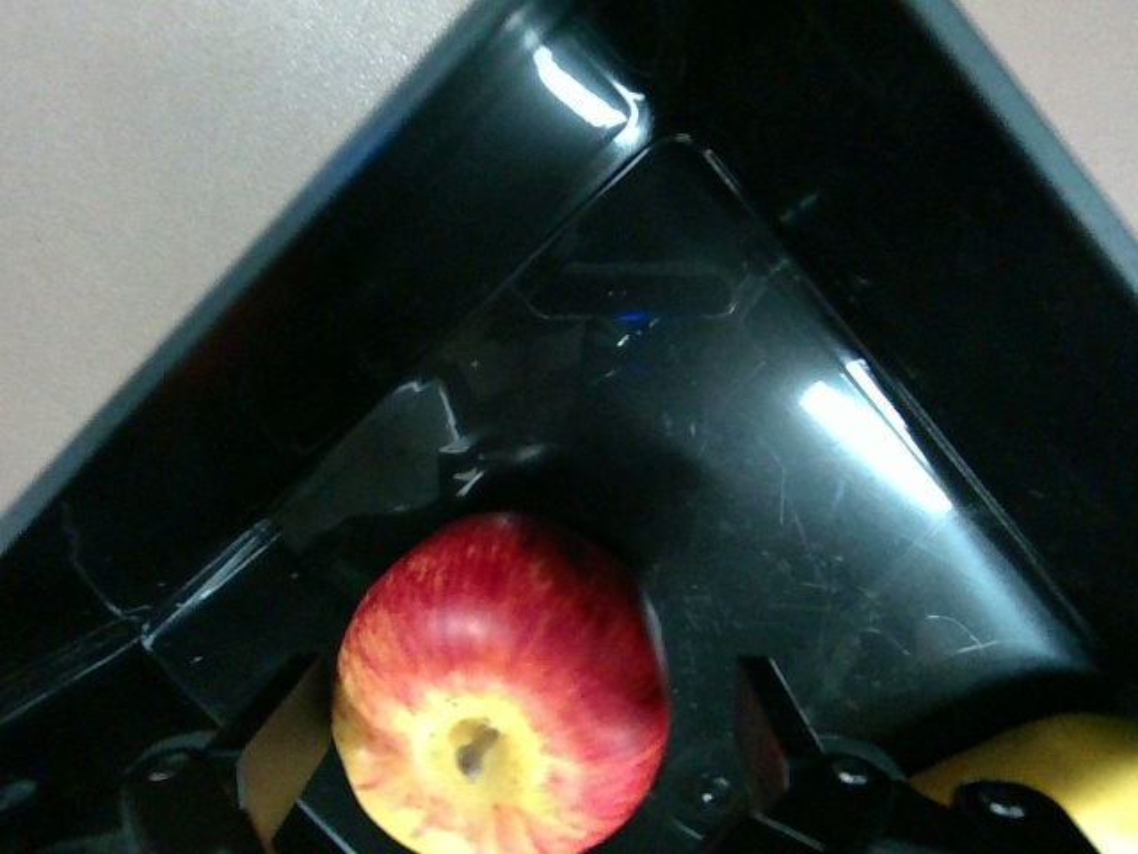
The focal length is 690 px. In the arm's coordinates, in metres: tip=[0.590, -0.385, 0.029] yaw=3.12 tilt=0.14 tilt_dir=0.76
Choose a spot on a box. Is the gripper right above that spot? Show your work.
Box: at (747, 410)
Where the gripper would land: (531, 695)
Error right in the picture ≈ 0.055 m
Error up in the picture ≈ 0.064 m
Picture right, in the arm's axes = (cos(yaw), sin(yaw)) = (cos(3.12), sin(3.12)) = (-1.000, 0.022)
Picture up, in the arm's axes = (-sin(yaw), cos(yaw)) = (-0.022, -1.000)
Move = error right * picture right + error up * picture up = 0.055 * (-1.000, 0.022) + 0.064 * (-0.022, -1.000) = (-0.056, -0.063) m
Target = tip + move = (0.590, -0.385) + (-0.056, -0.063) = (0.534, -0.448) m
Distance to move = sqrt((-0.056)^2 + (-0.063)^2) = 0.084 m
Lined up (within 0.02 m)? 0.084 >= 0.02, so no
